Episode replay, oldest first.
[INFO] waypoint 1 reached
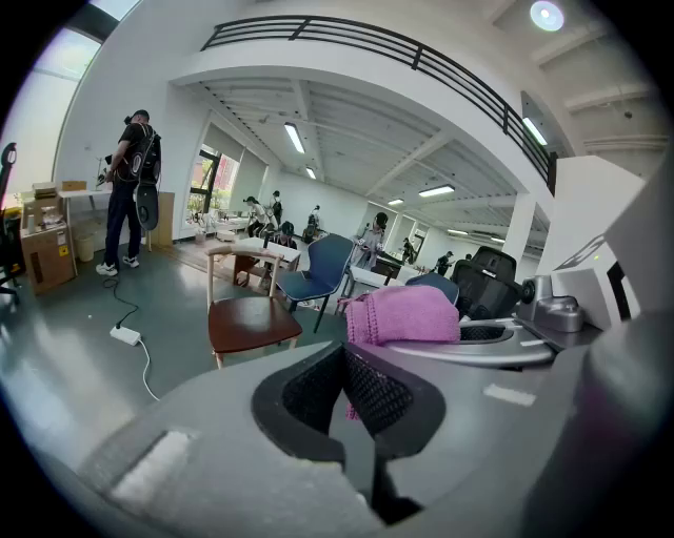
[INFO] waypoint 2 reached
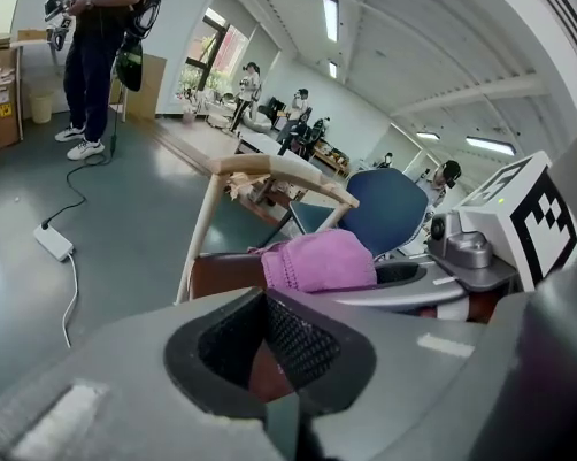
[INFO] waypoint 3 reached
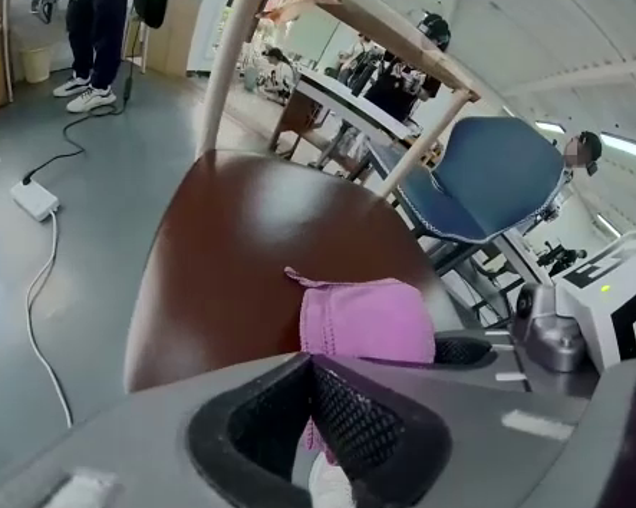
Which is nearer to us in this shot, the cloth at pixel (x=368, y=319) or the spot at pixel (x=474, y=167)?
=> the cloth at pixel (x=368, y=319)
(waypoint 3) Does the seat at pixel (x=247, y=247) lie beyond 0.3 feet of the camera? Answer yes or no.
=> yes
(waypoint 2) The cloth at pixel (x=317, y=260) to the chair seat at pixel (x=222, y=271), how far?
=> around 1 foot
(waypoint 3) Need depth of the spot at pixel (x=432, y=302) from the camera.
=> around 1 foot
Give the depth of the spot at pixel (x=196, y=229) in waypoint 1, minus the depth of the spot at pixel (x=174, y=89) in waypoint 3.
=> 5 feet
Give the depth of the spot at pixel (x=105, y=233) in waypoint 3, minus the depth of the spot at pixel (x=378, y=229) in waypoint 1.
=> -5 feet
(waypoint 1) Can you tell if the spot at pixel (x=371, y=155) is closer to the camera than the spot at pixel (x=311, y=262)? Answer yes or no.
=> no
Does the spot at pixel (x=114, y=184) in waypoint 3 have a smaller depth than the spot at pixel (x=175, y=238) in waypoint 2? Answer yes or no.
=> yes
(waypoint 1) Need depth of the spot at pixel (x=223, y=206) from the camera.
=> around 12 feet
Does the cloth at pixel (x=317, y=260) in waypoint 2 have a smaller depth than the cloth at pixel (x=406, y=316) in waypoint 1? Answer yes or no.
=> no
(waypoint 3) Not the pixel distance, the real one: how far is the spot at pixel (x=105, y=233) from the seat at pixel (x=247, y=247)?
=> around 2 feet
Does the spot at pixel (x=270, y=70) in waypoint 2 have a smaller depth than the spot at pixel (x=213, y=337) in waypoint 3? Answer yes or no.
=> no
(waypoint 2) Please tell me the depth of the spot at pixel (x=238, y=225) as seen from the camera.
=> around 4 feet
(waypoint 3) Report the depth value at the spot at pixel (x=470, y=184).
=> around 2 feet
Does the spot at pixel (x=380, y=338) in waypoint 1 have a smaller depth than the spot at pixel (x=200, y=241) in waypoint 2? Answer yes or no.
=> yes
